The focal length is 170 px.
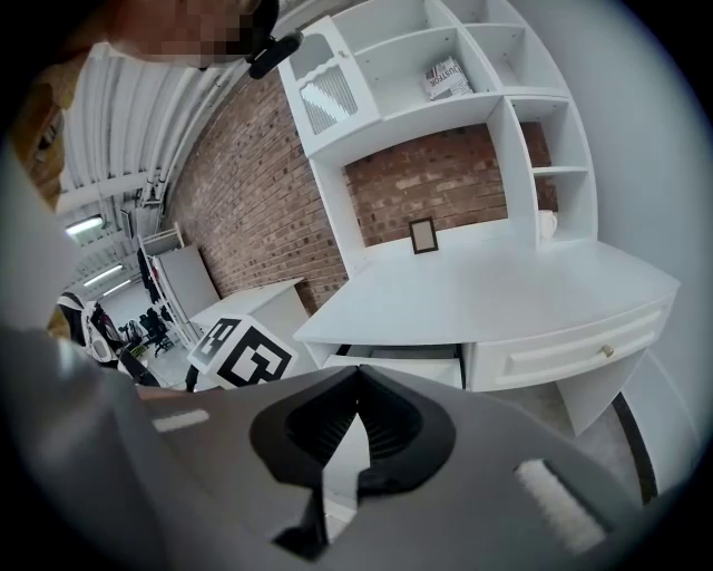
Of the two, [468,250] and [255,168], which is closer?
[468,250]

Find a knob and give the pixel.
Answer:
(606,352)

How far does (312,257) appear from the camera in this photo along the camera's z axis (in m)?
1.11

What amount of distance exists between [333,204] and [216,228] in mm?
1578

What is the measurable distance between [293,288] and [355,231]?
0.60 meters

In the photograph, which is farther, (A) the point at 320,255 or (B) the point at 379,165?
(A) the point at 320,255

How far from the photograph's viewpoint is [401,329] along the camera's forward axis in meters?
0.31

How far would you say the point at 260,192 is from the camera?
1.04 metres

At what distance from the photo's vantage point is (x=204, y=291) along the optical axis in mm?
1661

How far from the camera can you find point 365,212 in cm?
85.6

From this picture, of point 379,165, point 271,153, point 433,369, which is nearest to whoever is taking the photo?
point 433,369

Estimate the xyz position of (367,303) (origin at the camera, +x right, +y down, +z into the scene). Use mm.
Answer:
(25, 56, 449)

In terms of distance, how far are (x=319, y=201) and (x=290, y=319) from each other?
2.521 ft

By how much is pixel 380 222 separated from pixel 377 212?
0.06m

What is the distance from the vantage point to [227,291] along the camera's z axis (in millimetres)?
1789

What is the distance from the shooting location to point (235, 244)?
1.37 metres

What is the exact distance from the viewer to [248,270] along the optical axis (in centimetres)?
143.9

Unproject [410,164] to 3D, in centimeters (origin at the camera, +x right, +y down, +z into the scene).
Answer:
(24.8, -55.8, 67.7)
